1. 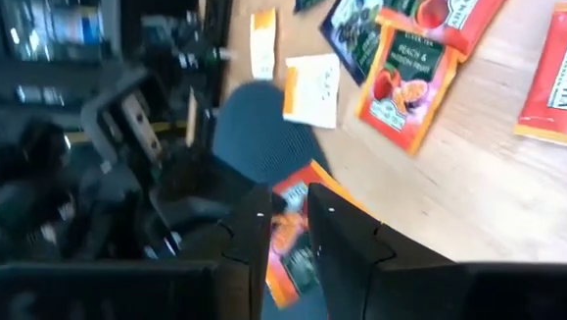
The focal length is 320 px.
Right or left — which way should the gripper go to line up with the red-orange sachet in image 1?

Right

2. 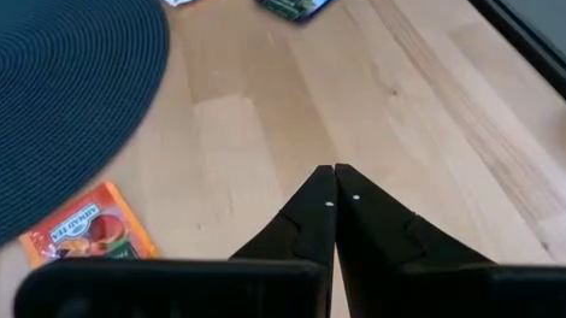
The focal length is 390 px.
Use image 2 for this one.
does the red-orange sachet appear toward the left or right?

Left

